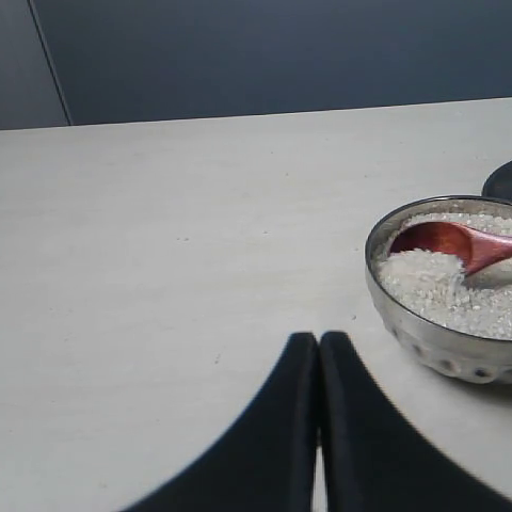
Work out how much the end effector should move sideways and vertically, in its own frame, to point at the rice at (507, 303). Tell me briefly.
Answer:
Go 12.5 cm right and 9.1 cm down.
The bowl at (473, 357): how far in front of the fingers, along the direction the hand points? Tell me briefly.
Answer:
Something like 14.5 cm.
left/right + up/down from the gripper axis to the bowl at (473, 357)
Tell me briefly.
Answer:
Move the gripper 8.6 cm right and 9.3 cm down.
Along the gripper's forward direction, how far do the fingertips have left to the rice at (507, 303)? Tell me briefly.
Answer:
About 20.4 cm, forward only.
